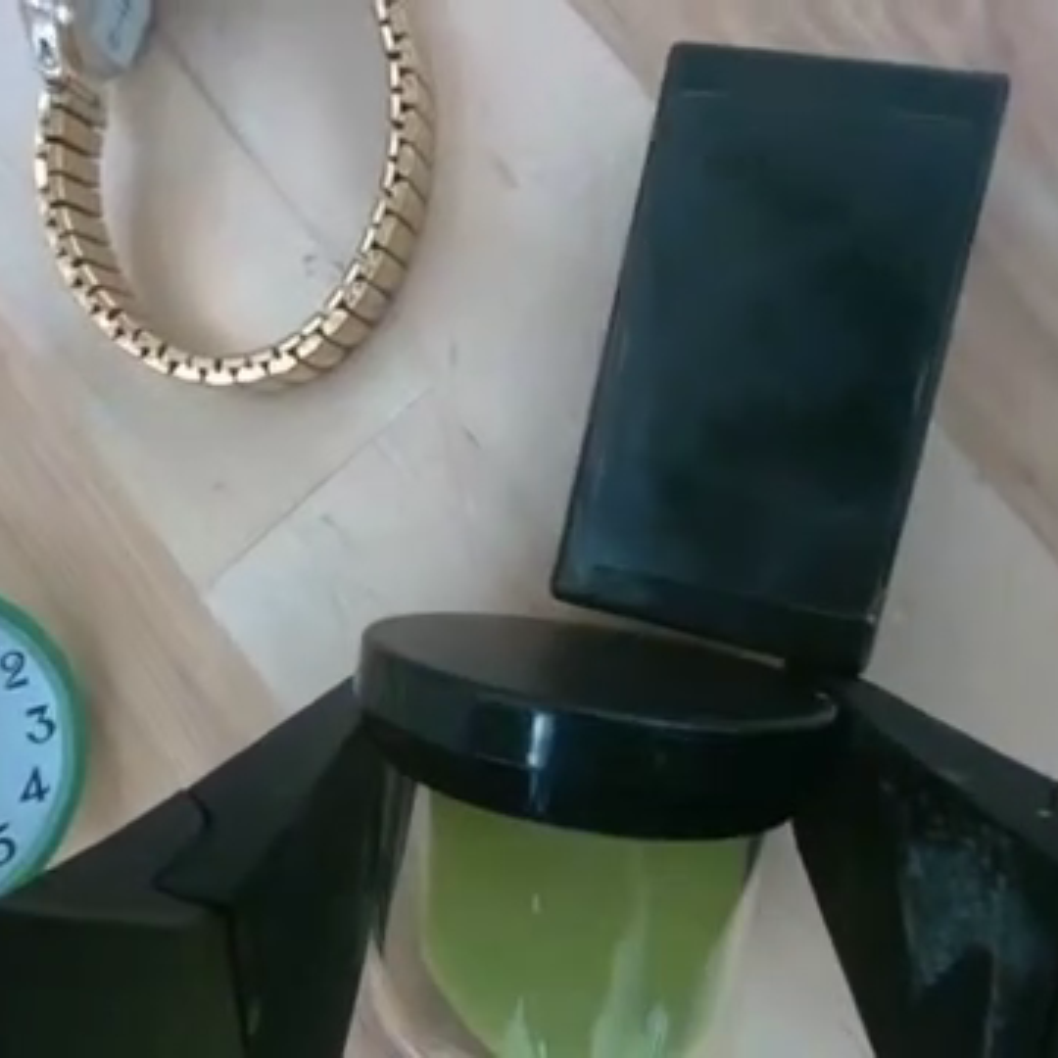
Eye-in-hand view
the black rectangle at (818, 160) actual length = 6 cm
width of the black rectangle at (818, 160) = 3 cm
